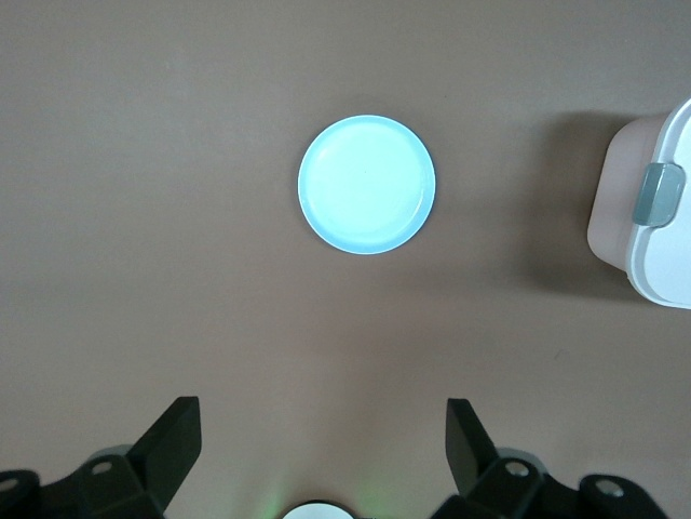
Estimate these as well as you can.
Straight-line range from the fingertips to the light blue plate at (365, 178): 17.5 inches.
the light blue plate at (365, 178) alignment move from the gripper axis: 1.3 inches right and 5.6 inches up.
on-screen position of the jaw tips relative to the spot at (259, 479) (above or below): Above.
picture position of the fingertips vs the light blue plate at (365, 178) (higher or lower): Lower.
